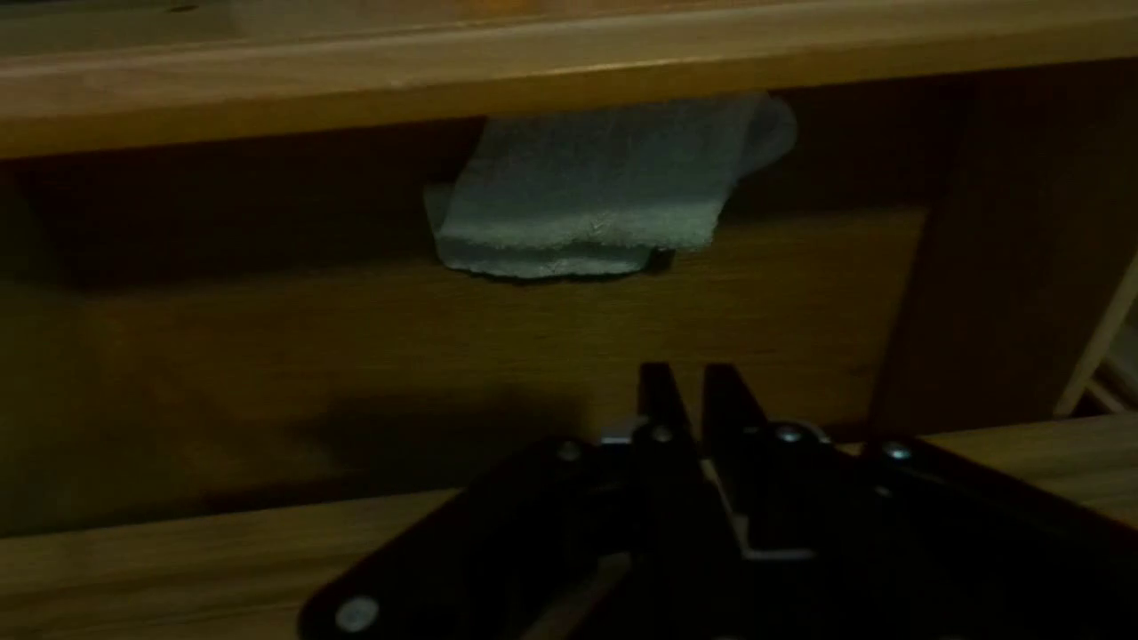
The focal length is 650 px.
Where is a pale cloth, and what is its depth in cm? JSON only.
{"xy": [595, 186], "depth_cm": 30.5}
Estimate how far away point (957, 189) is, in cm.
34.6
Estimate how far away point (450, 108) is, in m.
0.18
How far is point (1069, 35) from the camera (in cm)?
19.0
